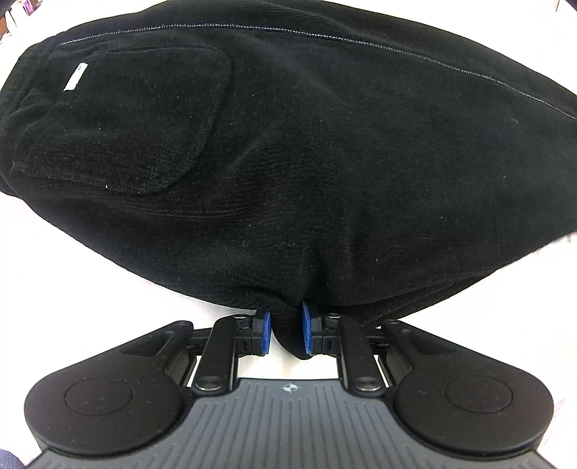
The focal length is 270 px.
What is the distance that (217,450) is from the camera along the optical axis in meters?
0.040

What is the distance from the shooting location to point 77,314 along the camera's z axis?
0.499ft

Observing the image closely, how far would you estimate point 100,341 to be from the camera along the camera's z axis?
0.493 feet

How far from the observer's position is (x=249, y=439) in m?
0.044

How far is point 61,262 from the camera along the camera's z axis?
0.160m

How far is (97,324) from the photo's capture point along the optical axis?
0.501 ft

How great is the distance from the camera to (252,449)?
0.042 m

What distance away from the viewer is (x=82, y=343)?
5.81 inches
